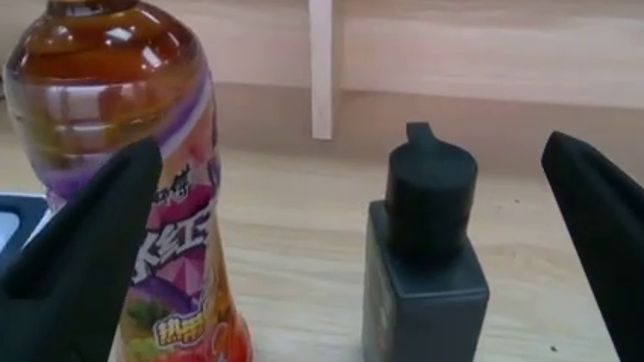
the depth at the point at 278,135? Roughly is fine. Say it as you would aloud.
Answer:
eighteen inches
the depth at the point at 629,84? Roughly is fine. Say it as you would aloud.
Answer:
eighteen inches
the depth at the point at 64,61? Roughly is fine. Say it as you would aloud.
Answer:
five inches
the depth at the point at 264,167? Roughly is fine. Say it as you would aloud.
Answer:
seventeen inches
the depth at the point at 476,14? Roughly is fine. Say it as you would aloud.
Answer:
eighteen inches
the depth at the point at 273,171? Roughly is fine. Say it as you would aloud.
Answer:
seventeen inches
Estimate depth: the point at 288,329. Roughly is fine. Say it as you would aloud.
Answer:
twelve inches
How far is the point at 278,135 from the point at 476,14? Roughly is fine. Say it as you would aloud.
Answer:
nine inches
